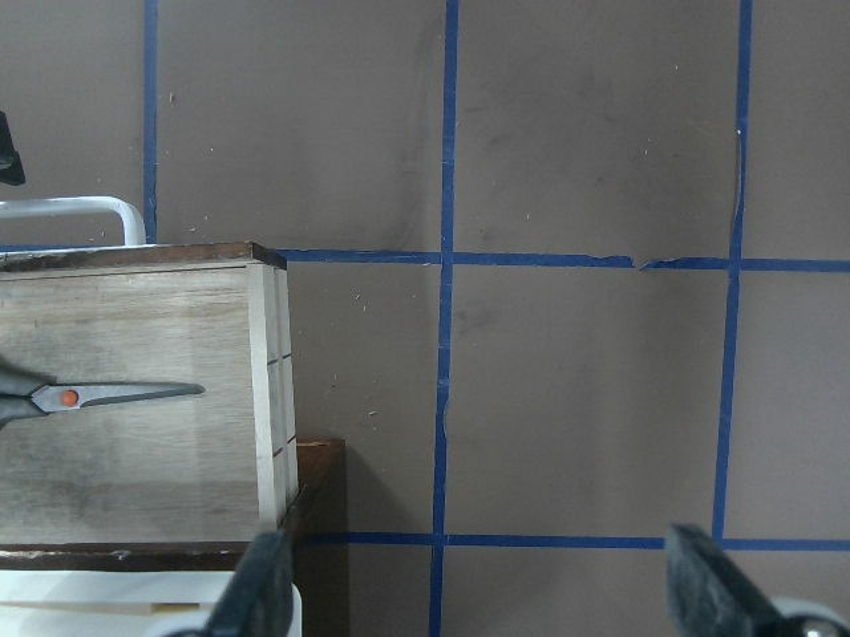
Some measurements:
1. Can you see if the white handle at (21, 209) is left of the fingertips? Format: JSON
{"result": true}
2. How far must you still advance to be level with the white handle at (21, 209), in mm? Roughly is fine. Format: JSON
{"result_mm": 206}
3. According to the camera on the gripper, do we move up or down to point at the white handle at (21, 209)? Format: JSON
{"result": "up"}
